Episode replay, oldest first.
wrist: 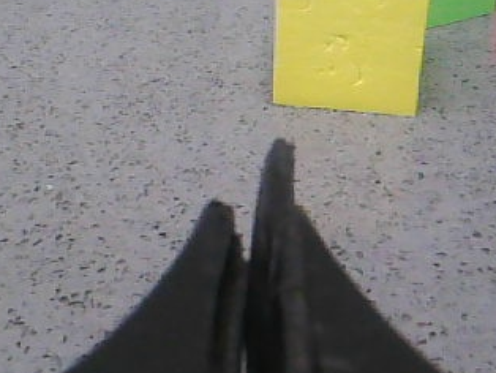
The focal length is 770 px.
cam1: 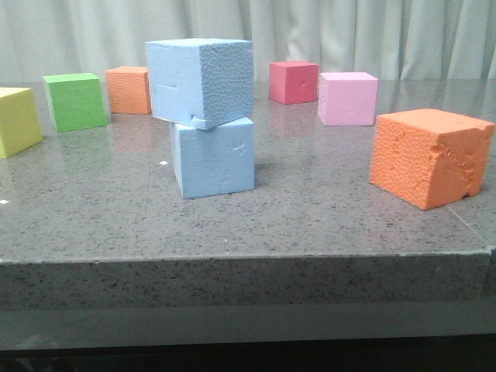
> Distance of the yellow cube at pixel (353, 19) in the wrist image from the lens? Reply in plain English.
The yellow cube at pixel (353, 19) in the wrist image appears at a camera distance of 300 mm.
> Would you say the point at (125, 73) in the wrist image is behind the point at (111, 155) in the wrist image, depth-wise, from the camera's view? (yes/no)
yes
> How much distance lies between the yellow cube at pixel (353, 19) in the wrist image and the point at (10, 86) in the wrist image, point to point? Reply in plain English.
The direct distance between the yellow cube at pixel (353, 19) in the wrist image and the point at (10, 86) in the wrist image works out to 154 mm.
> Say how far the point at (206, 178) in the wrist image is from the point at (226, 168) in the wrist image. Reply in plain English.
As the crow flies, the point at (206, 178) in the wrist image to the point at (226, 168) in the wrist image is 10 mm.
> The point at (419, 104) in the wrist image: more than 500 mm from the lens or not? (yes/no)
no
